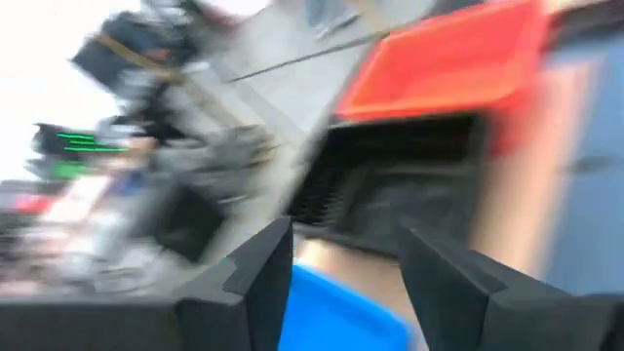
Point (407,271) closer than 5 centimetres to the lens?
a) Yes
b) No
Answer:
b
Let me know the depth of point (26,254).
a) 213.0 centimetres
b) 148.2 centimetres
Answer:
a
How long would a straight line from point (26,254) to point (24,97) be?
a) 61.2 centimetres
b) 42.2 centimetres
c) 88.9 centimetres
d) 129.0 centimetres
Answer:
d
